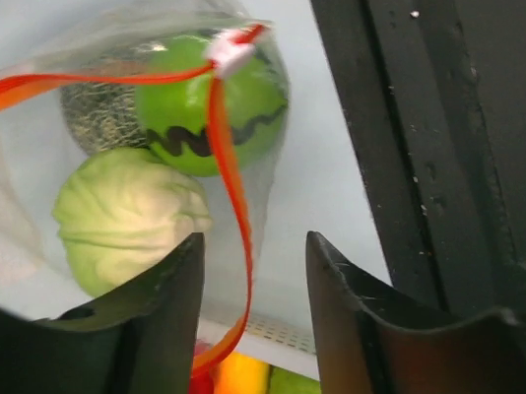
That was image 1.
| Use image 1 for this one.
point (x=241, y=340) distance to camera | 27.4 centimetres. |
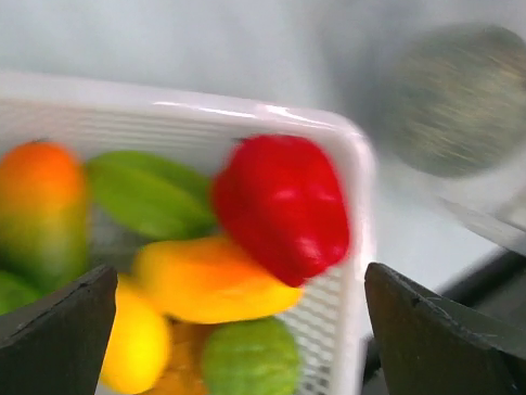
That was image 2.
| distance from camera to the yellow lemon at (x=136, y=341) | 26.8 centimetres. |
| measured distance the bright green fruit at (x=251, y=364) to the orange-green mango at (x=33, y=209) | 16.8 centimetres. |
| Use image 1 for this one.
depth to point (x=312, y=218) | 35.3 centimetres. |
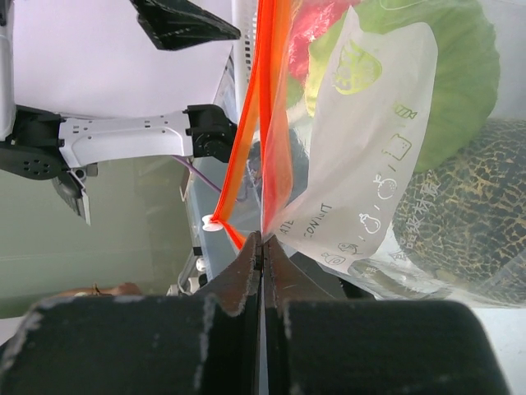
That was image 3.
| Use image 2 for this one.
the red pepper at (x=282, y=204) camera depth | 23.7 centimetres. |
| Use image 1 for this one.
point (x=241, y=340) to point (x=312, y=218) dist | 12.9 centimetres. |
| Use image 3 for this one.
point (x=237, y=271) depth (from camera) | 9.7 centimetres. |
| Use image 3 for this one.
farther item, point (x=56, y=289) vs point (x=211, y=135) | Point (x=56, y=289). |
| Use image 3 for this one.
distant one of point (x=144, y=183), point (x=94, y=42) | Point (x=144, y=183). |
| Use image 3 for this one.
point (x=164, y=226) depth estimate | 151.0 centimetres. |
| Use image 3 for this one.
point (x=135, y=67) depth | 75.2 centimetres. |
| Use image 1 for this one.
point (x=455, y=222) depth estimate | 32.1 centimetres. |
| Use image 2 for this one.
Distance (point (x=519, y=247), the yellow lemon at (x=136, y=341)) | 42.7 centimetres. |
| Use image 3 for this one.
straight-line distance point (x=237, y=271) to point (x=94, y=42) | 76.5 centimetres. |
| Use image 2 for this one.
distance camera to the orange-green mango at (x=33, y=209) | 24.7 centimetres. |
